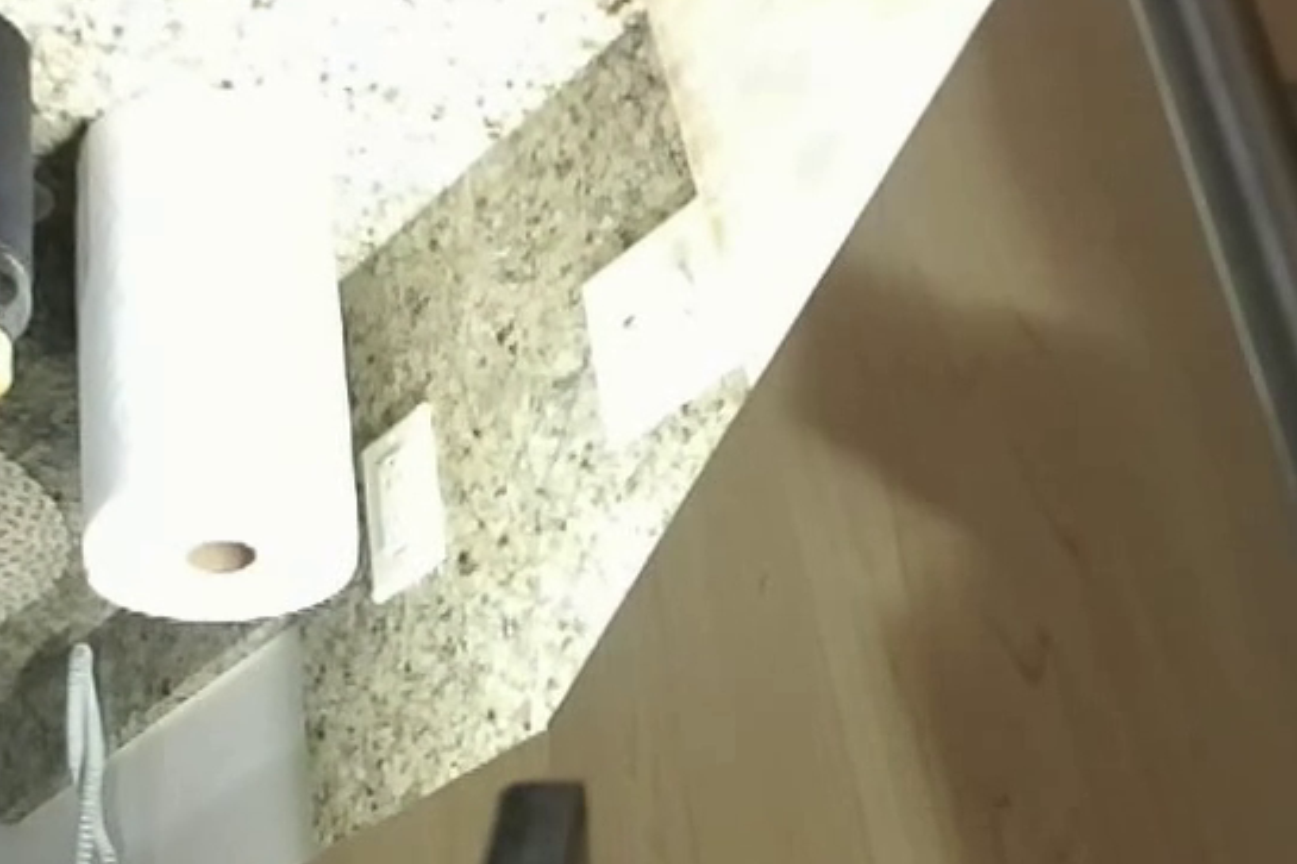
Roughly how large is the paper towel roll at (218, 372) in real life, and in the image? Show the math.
Physical size ≈ 32.5 cm
Edge pixels: (215, 91), (222, 619)
Size in pixels = √((222 - 215)² + (619 - 91)²) = 528 px
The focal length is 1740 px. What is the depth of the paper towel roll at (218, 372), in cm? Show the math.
Distance from the camera = focal length · physical size / size in pixels = 1740 · 32.5 / 528 = 107.1 cm
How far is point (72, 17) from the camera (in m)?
1.003
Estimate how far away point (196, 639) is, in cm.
132.6
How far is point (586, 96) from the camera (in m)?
1.094
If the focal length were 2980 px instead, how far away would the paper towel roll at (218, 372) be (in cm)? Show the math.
Distance from the camera = focal length · physical size / size in pixels = 2980 · 32.5 / 528 = 183.4 cm
